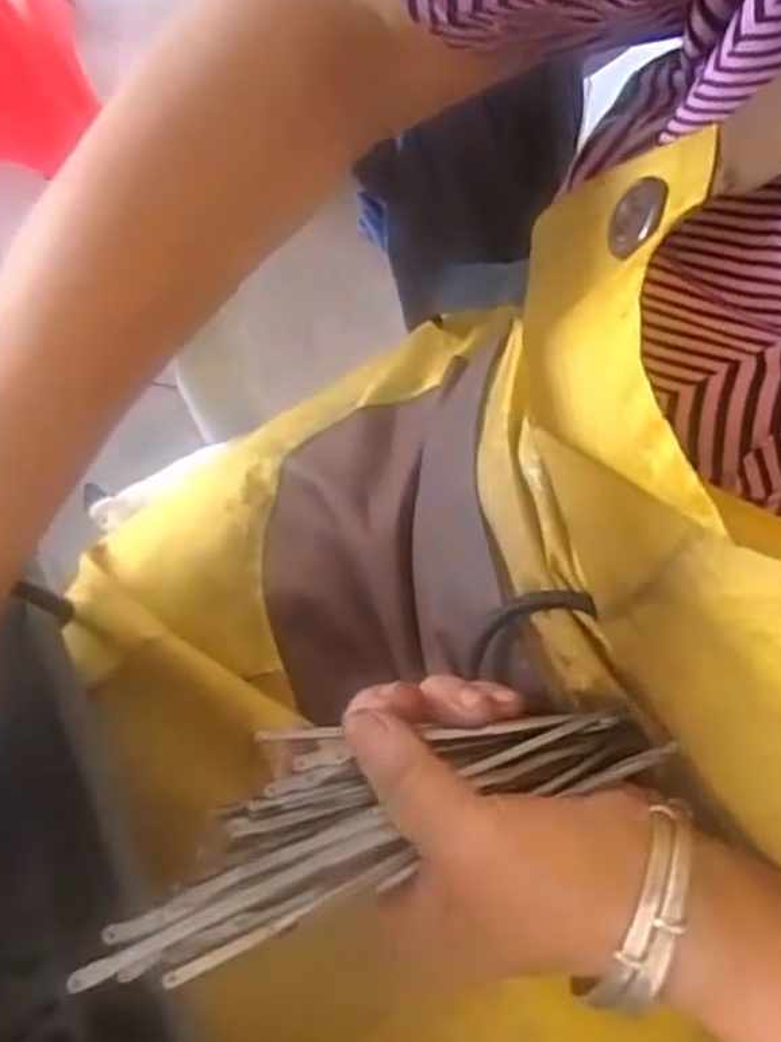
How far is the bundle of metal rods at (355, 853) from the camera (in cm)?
26.3
